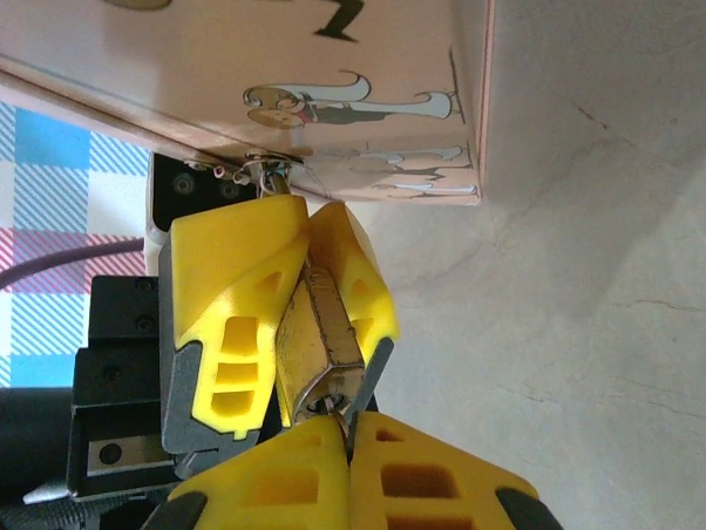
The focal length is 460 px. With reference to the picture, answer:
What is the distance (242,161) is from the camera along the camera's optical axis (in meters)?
0.140

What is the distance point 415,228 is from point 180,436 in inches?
8.04

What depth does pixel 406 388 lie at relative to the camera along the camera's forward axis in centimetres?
28.9

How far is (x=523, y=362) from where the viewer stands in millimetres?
199

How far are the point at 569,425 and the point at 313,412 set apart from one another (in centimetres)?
12.4

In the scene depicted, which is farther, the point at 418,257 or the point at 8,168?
the point at 8,168

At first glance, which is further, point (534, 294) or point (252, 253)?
point (534, 294)

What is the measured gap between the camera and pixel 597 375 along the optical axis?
6.53 inches

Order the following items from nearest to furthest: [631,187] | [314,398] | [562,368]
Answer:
[314,398] → [631,187] → [562,368]

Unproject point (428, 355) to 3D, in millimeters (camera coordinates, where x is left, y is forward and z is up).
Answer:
(-44, 268, -53)

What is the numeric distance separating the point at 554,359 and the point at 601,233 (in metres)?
0.053

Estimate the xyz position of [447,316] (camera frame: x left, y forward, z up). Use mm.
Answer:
(-51, 253, -28)

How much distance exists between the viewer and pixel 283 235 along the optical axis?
10.0 cm

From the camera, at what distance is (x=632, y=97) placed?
0.521ft

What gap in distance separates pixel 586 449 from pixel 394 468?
0.131 meters

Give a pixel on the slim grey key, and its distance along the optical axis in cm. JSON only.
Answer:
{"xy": [344, 419], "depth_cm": 8.6}

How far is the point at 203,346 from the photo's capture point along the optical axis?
0.102 m

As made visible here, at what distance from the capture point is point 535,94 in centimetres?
20.0
